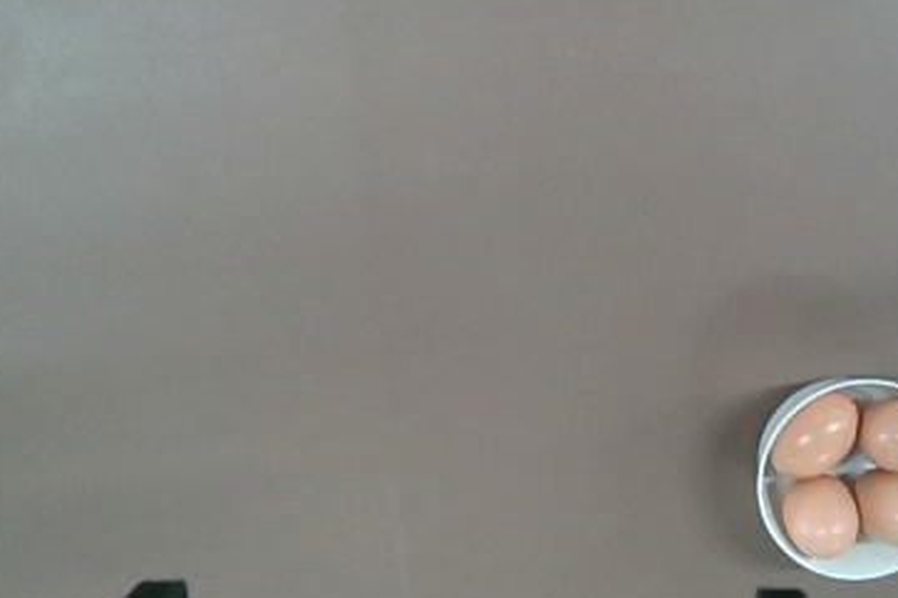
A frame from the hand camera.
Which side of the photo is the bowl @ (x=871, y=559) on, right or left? right
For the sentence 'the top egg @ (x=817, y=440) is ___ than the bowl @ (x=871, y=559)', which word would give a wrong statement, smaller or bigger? bigger
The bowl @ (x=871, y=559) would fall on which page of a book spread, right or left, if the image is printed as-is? right
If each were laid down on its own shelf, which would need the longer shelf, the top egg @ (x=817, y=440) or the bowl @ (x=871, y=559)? the bowl
